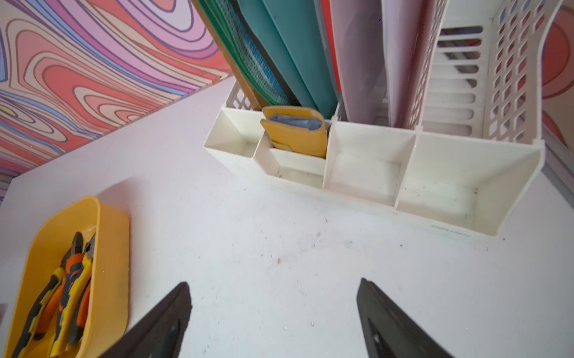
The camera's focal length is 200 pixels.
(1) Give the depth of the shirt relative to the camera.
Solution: I can't spot any shirt.
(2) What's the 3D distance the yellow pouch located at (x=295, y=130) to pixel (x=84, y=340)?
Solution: About 363 mm.
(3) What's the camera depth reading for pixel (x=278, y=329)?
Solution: The depth is 245 mm.
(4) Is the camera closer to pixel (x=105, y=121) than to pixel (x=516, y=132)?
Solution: no
